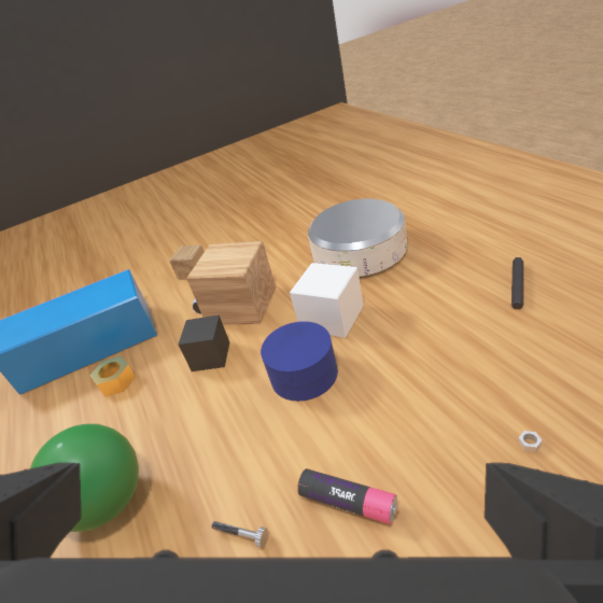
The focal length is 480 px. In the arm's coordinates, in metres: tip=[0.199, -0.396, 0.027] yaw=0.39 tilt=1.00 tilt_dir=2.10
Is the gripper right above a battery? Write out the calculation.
Battery: pixel (348, 495)
Where the gripper would land, going straight down: below the image
Gap right in the image ≈ 0.005 m
Gap up in the image ≈ 0.063 m
Image right, in the arm's axes = (cos(yaw), sin(yaw)) = (cos(0.39), sin(0.39)) = (0.925, 0.380)
Image up, in the arm's axes = (-sin(yaw), cos(yaw)) = (-0.380, 0.925)
Move = gap right × image right + gap up × image up = 0.005 × (0.925, 0.380) + 0.063 × (-0.380, 0.925) = (-0.019, 0.060) m
Goal = tip + move = (0.199, -0.396) + (-0.019, 0.060) = (0.180, -0.336) m
Length of the move = √((-0.019)² + 0.060²) = 0.063 m
Lined up (within 0.02 m)? 0.063 ≥ 0.02, so no
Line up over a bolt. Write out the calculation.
Bolt: pixel (250, 534)
Where the gripper would land, going straight down: below the image
Gap right in the image ≈ -0.046 m
Gap up in the image ≈ 0.053 m
Image right, in the arm's axes = (cos(yaw), sin(yaw)) = (cos(0.39), sin(0.39)) = (0.925, 0.380)
Image up, in the arm's axes = (-sin(yaw), cos(yaw)) = (-0.380, 0.925)
Move = gap right × image right + gap up × image up = -0.046 × (0.925, 0.380) + 0.053 × (-0.380, 0.925) = (-0.063, 0.032) m
Goal = tip + move = (0.199, -0.396) + (-0.063, 0.032) = (0.136, -0.364) m
Length of the move = √((-0.063)² + 0.032²) = 0.071 m
Already lined up (within 0.02 m)? 0.071 ≥ 0.02, so no
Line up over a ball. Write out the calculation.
Ball: pixel (98, 468)
Where the gripper would land, going straight down: below the image
Gap right in the image ≈ -0.119 m
Gap up in the image ≈ 0.075 m
Image right, in the arm's axes = (cos(yaw), sin(yaw)) = (cos(0.39), sin(0.39)) = (0.925, 0.380)
Image up, in the arm's axes = (-sin(yaw), cos(yaw)) = (-0.380, 0.925)
Move = gap right × image right + gap up × image up = -0.119 × (0.925, 0.380) + 0.075 × (-0.380, 0.925) = (-0.139, 0.024) m
Goal = tip + move = (0.199, -0.396) + (-0.139, 0.024) = (0.060, -0.372) m
Length of the move = √((-0.139)² + 0.024²) = 0.141 m
Already lined up (within 0.02 m)? 0.141 ≥ 0.02, so no
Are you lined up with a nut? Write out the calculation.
Nut: pixel (532, 437)
Where the gripper would land, going straight down: below the image
Gap right in the image ≈ 0.105 m
Gap up in the image ≈ 0.091 m
Image right, in the arm's axes = (cos(yaw), sin(yaw)) = (cos(0.39), sin(0.39)) = (0.925, 0.380)
Image up, in the arm's axes = (-sin(yaw), cos(yaw)) = (-0.380, 0.925)
Move = gap right × image right + gap up × image up = 0.105 × (0.925, 0.380) + 0.091 × (-0.380, 0.925) = (0.063, 0.124) m
Goal = tip + move = (0.199, -0.396) + (0.063, 0.124) = (0.262, -0.272) m
Length of the move = √(0.063² + 0.124²) = 0.139 m
Lined up (within 0.02 m)? 0.139 ≥ 0.02, so no
